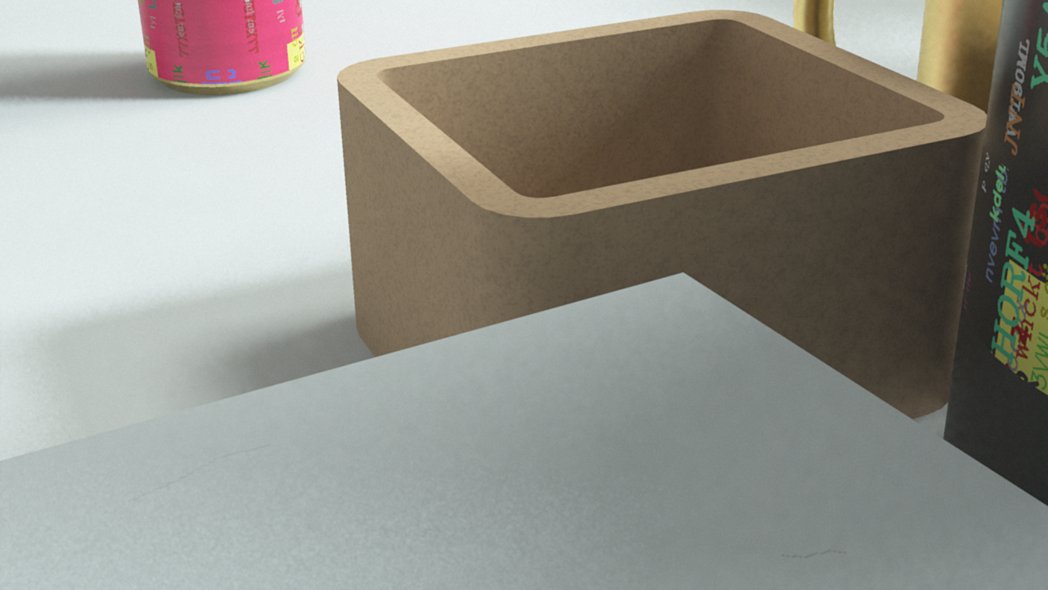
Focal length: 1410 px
Does the spot at (684, 420) appear closer to the camera than the spot at (945, 309) in this picture?
yep
From the camera, how far is the bin at (649, 109), in millimeters? Answer in a sentence.
I'd say 323mm.
How far away from the viewer does the spot at (1038, 189) sit, in millimeters? Tell me briefly.
Roughly 200mm.
What's the distance from my viewpoint to the spot at (531, 43), in millimeters? Tell me briefly.
Looks like 306mm.
i need the depth for the spot at (109, 396)
Use millimeters. Tell me briefly.
Depth: 289mm.
Estimate the camera's range to the spot at (885, 293). Use millimeters. Answer in a sentence.
The spot at (885, 293) sits about 259mm away.
Determine the distance from the bin at (649, 109) to the spot at (684, 420). Use millimeters. Tell me briefly.
roughly 158mm
